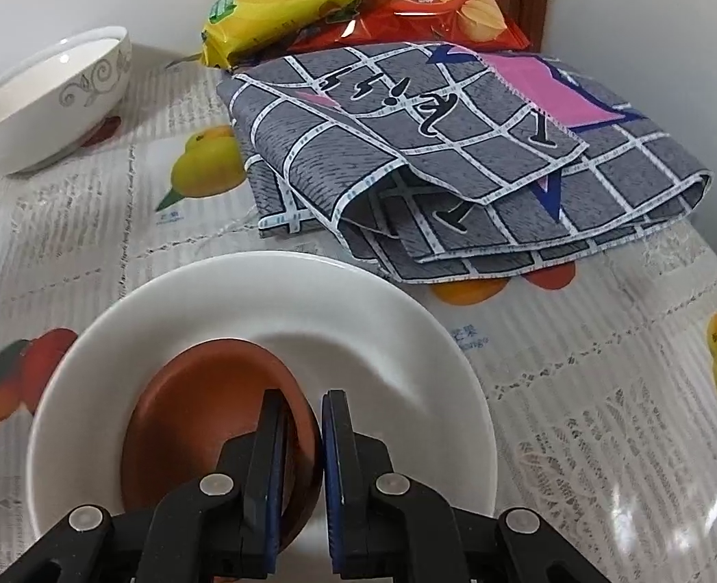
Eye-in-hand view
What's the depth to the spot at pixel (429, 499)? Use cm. 7
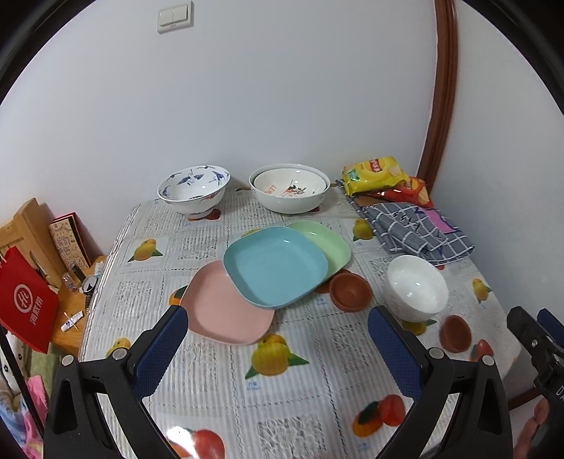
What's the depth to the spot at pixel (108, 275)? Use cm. 35
